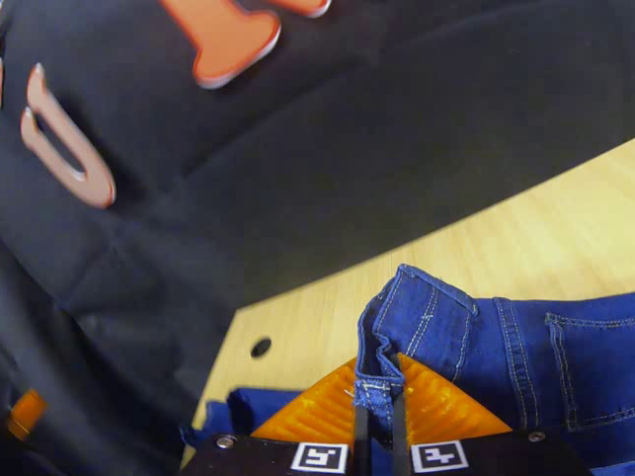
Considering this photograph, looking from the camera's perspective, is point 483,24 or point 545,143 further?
point 545,143

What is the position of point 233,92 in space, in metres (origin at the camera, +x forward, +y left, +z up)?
(0.370, 0.119, 0.214)

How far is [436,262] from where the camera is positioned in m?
0.445

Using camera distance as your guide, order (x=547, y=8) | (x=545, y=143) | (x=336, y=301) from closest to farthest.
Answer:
(x=547, y=8) → (x=545, y=143) → (x=336, y=301)

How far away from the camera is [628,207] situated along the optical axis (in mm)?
252

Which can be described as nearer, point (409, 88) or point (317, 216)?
point (409, 88)

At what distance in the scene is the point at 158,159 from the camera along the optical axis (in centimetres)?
45.4

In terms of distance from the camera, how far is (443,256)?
0.443 m

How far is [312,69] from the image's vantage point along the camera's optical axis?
1.118 ft

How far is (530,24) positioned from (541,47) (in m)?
0.042

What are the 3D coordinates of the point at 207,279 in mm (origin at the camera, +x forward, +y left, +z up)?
(648, 238, -103)

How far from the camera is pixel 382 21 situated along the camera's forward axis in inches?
11.17

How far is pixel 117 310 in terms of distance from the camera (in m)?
0.617

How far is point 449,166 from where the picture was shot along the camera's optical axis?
0.420m

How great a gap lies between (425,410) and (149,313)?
0.747 meters

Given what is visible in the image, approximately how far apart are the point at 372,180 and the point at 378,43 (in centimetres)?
22.2

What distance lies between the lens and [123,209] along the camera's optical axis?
52.9 cm

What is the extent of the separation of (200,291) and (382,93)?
1.896 feet

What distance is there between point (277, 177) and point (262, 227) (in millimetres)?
118

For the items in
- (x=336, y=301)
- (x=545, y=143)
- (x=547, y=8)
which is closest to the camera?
(x=547, y=8)

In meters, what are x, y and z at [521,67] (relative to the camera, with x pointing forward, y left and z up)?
(0.291, -0.256, 0.254)

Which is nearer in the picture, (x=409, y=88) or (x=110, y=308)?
(x=409, y=88)

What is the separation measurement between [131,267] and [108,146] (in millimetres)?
299
